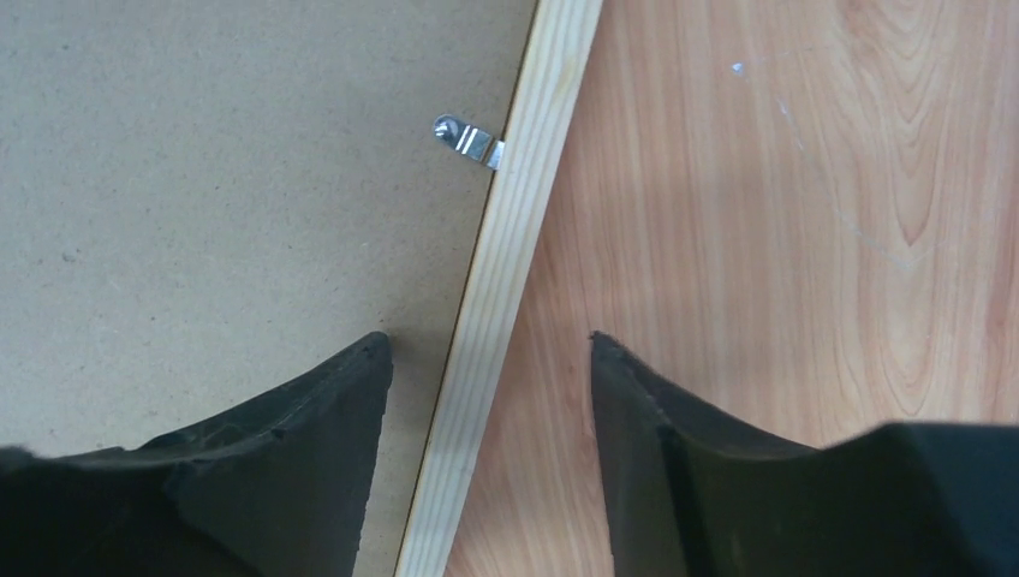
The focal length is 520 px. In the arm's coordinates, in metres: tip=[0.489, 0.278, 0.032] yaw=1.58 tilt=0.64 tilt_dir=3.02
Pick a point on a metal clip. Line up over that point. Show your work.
Metal clip: pixel (462, 135)
Spot straight below the gripper: (483, 344)
Offset right in the image ≈ -0.004 m
Offset up in the image ≈ 0.059 m
Image right, in the arm's axes = (cos(yaw), sin(yaw)) = (cos(1.58), sin(1.58)) = (-0.009, 1.000)
Image up, in the arm's axes = (-sin(yaw), cos(yaw)) = (-1.000, -0.009)
Move = offset right × image right + offset up × image up = -0.004 × (-0.009, 1.000) + 0.059 × (-1.000, -0.009) = (-0.059, -0.005) m
Target = tip + move = (0.489, 0.278) + (-0.059, -0.005) = (0.430, 0.273) m
Distance to move = √((-0.059)² + (-0.005)²) = 0.059 m
Lined up before the move (within 0.02 m)? 0.059 ≥ 0.02, so no
